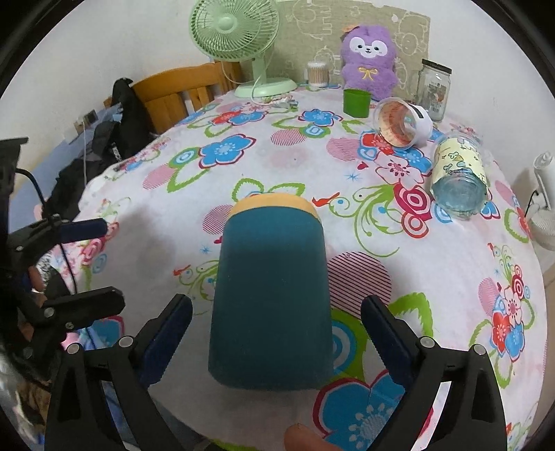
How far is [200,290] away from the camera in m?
0.159

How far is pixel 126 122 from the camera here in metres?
0.660

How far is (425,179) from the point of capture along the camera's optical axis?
210 millimetres

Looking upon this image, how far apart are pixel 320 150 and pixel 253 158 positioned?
8.9 cm

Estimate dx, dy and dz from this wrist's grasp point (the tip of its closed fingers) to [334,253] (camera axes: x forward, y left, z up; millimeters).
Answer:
(38, -45, 23)

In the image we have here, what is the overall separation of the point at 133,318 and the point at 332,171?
0.253 meters

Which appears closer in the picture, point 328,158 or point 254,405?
point 254,405

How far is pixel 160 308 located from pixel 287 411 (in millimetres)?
125

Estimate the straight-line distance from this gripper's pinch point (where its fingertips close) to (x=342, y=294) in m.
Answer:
0.050

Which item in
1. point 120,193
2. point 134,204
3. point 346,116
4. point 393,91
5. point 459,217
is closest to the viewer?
point 459,217

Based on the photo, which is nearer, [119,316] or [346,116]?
[119,316]

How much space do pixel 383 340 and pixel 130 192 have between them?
0.345 metres

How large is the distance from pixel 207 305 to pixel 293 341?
9.1 centimetres

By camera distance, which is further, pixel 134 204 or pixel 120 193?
pixel 120 193

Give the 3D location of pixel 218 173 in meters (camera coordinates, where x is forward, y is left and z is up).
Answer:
(0.254, 0.073, 0.079)

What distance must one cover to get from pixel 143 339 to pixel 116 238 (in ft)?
0.672

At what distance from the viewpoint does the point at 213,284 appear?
0.533 ft

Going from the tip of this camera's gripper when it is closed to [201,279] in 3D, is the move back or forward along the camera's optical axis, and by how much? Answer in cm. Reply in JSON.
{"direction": "forward", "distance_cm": 3.6}

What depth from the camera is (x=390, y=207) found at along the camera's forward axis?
189 millimetres

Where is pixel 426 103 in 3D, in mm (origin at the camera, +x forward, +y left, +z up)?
(311, -332, 294)

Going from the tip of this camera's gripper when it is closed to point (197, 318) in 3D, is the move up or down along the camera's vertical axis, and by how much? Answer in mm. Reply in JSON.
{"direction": "down", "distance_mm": 25}

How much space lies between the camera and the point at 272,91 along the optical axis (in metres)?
0.449

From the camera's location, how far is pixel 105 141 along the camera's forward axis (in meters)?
0.643

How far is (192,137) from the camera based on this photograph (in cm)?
34.5

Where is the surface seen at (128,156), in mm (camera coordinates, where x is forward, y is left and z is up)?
(746, 667, 364)

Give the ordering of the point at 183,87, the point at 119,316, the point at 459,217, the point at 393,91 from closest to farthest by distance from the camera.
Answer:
1. the point at 119,316
2. the point at 459,217
3. the point at 393,91
4. the point at 183,87

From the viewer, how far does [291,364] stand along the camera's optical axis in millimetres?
77
